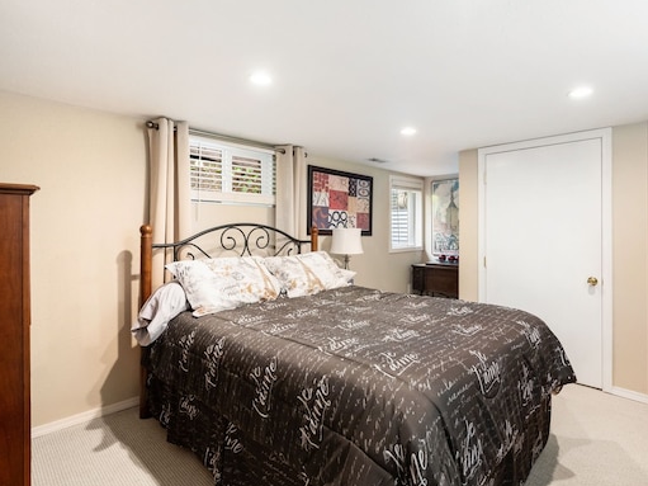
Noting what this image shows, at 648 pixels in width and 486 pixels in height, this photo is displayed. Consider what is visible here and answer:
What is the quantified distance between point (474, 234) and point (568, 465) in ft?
7.28

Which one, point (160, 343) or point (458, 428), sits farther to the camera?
point (160, 343)

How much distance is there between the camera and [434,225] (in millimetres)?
5631

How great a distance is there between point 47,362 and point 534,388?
307cm

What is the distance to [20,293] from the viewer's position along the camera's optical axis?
1.25 m

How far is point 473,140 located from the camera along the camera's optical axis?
3328mm

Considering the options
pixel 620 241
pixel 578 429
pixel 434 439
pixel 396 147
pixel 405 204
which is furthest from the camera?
pixel 405 204

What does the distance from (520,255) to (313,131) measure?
91.7 inches

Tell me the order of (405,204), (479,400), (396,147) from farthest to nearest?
(405,204) > (396,147) > (479,400)

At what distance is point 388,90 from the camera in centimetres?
219

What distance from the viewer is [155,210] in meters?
2.82

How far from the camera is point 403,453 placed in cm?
112

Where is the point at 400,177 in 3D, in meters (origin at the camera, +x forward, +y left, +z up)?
(5.22, -1.16, 0.99)

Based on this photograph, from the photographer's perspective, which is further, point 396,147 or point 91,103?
point 396,147

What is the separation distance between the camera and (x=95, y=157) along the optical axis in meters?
2.67

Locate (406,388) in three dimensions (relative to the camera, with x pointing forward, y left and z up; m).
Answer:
(1.25, -0.30, -0.51)

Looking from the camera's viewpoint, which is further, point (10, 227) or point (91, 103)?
point (91, 103)

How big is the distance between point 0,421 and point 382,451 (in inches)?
48.2

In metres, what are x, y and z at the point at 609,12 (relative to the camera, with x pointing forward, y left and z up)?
(1.32, -1.14, 0.92)

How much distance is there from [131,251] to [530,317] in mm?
2906

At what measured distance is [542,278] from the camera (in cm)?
326

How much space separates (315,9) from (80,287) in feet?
8.03

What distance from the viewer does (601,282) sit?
291cm
